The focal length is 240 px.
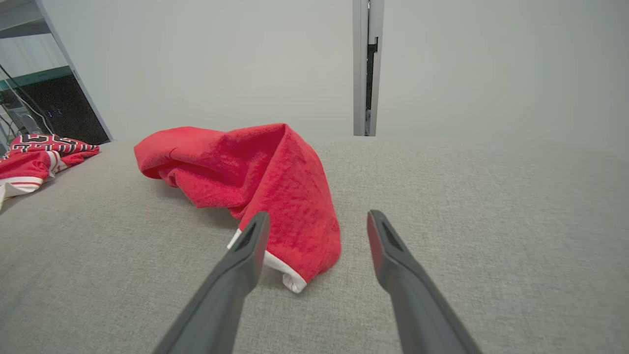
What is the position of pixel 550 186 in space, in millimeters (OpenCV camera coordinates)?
(275, 12, 274)

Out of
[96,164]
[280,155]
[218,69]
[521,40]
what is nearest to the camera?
[280,155]

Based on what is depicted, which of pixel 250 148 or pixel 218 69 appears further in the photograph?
pixel 218 69

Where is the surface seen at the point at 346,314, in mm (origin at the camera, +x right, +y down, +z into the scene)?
(23, 95, 166)

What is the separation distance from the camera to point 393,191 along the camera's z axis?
27.4 centimetres

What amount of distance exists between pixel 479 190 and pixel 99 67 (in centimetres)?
110.0

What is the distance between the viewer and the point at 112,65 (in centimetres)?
77.1

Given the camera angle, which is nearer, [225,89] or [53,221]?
[53,221]

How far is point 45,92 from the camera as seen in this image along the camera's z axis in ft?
3.693

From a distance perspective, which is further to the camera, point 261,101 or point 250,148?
point 261,101

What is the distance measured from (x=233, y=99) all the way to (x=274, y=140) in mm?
628

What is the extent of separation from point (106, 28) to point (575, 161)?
1.141 meters

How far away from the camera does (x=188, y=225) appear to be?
250 millimetres

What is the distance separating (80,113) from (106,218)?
1515mm

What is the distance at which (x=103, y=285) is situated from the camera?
20.4cm

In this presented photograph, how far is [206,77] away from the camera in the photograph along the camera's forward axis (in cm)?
72.2

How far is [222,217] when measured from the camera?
0.841 feet

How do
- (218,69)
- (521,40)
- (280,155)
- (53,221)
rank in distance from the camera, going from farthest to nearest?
(218,69)
(521,40)
(53,221)
(280,155)

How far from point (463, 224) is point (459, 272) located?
0.057 m

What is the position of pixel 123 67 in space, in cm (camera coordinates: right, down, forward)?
(-61.0, -34.9, 76.6)

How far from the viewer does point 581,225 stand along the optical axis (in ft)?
0.720

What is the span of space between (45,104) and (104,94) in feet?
2.086

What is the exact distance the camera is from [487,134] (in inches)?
24.80
